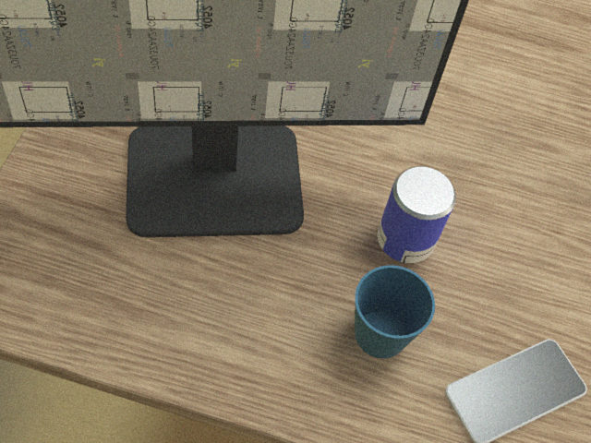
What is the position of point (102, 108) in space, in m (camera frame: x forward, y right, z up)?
(0.908, -0.214, 0.126)

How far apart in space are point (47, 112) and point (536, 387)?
63.0 cm

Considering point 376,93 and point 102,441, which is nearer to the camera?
point 376,93

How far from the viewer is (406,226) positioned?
0.942 m

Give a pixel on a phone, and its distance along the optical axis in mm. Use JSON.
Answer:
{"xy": [514, 391], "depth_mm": 925}

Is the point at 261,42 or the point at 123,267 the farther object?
the point at 123,267

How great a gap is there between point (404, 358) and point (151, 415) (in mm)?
944

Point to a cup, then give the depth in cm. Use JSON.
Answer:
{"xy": [391, 310], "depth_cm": 96.3}

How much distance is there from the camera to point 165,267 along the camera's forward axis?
978mm

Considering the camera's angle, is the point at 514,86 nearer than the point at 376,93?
No

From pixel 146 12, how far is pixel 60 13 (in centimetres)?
8.2

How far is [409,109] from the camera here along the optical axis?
0.953m

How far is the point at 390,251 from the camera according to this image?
1.000 m

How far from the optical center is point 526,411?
914mm

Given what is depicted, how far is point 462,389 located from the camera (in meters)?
0.921

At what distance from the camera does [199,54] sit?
84.9 centimetres

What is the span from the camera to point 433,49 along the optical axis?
87.0cm

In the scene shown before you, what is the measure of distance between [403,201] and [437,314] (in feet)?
0.495

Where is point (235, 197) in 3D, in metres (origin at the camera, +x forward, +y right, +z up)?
(1.028, -0.076, 0.031)
